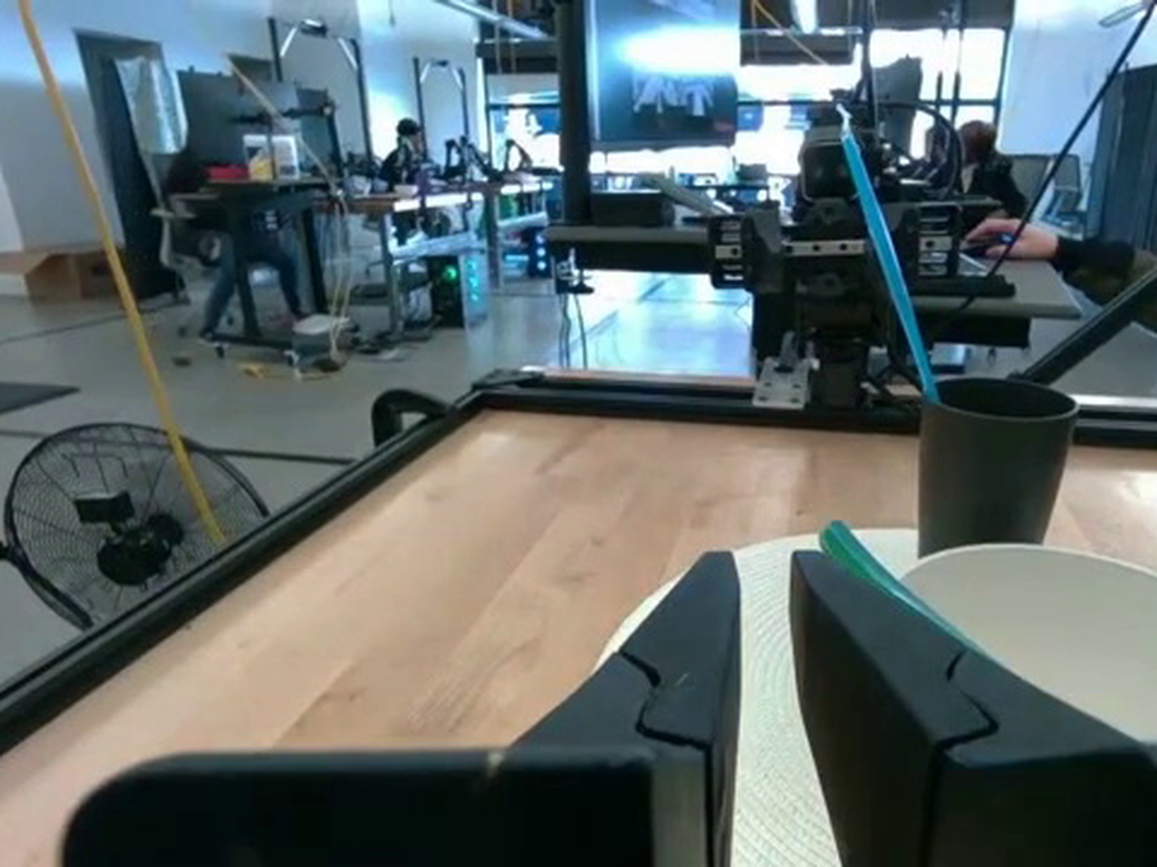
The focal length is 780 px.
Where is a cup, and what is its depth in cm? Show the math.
Pixel: (996, 432)
Edges: (919, 467), (1064, 467)
Size in the image = 1064 - 919 = 145 px
Actual size ~ 6.9 cm
Distance from the camera = focal length * actual size / size in the image = 780 * 6.9 / 145 = 37.1 cm
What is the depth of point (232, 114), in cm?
416.6
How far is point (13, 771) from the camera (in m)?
0.330
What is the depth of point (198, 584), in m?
0.451
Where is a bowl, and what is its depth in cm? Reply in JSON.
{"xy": [1097, 627], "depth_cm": 34.9}
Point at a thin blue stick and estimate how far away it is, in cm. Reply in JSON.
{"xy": [861, 179], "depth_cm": 50.4}
